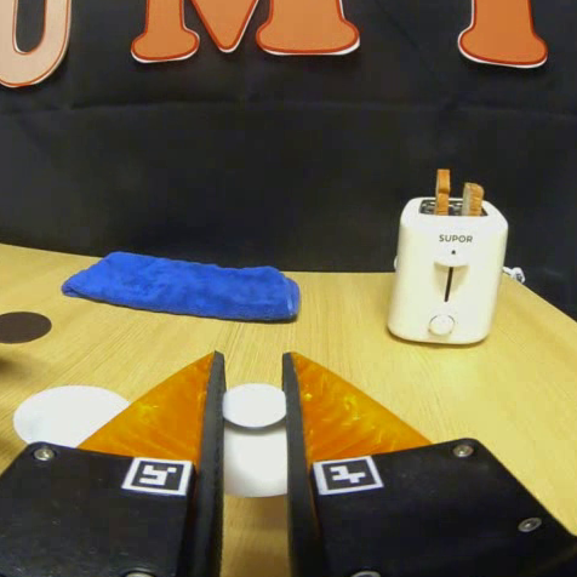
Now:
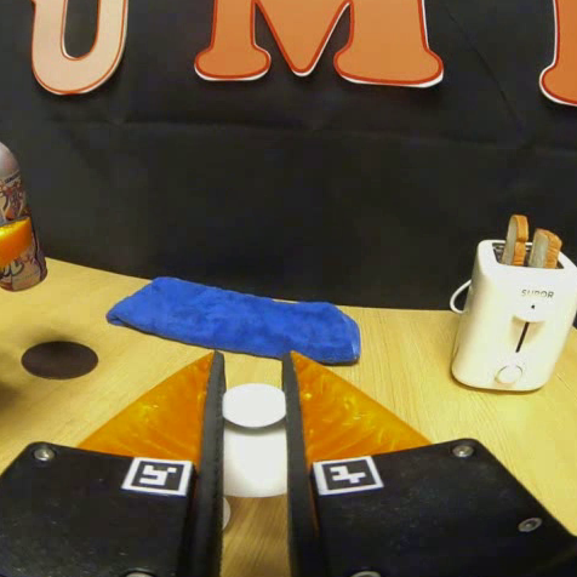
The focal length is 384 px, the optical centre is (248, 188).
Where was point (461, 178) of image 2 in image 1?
[386, 140]
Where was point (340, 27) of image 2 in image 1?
[260, 5]
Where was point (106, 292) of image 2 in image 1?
[63, 270]
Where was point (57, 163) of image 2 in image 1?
[13, 152]
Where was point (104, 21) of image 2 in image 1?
[51, 16]
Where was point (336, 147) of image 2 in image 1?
[264, 117]
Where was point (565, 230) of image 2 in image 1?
[494, 183]
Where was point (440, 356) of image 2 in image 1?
[378, 313]
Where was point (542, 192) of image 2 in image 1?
[472, 148]
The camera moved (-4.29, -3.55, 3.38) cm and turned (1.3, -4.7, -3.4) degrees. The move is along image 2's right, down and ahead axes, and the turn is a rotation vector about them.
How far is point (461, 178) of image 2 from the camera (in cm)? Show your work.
In image 1: (386, 140)
Lens distortion: too large to triangulate
Estimated depth ~ 43.5 cm
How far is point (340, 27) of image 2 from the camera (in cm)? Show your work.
In image 1: (260, 5)
Lens distortion: too large to triangulate
Estimated depth ~ 44.1 cm
